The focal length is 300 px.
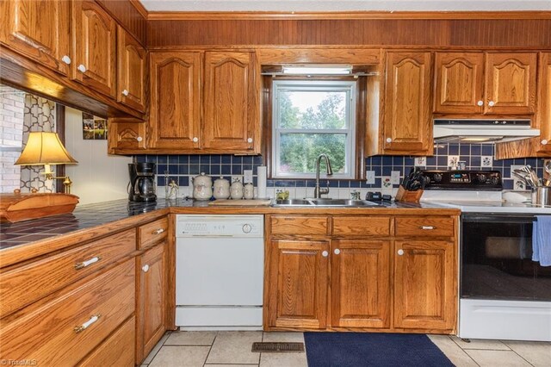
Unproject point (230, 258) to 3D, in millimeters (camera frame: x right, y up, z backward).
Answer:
(-310, -510, -2078)

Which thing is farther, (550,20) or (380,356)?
(550,20)

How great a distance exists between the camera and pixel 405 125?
2330 mm

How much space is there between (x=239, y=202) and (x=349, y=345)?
4.02 ft

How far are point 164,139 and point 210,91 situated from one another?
20.2 inches

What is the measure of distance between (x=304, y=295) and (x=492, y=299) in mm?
1241

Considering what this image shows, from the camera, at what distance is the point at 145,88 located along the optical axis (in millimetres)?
2322

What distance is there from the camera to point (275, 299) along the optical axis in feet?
6.83

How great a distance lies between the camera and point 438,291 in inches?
80.7

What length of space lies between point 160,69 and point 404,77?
1874 millimetres

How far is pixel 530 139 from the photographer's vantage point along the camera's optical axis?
2375 millimetres

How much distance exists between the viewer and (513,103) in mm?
2312

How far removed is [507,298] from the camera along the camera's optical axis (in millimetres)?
2008

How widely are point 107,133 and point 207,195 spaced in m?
1.00

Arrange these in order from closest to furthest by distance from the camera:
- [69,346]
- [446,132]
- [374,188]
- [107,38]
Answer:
1. [69,346]
2. [107,38]
3. [446,132]
4. [374,188]

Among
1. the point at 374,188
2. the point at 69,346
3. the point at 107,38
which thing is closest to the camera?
the point at 69,346

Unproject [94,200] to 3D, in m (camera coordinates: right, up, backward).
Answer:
(-1.56, -0.14, -2.61)

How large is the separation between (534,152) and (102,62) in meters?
3.10

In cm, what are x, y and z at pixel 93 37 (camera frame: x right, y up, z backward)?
(-100, 80, -166)

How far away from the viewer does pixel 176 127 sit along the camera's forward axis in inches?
93.0

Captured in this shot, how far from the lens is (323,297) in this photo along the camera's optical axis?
2068 millimetres

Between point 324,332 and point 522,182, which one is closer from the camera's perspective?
point 324,332
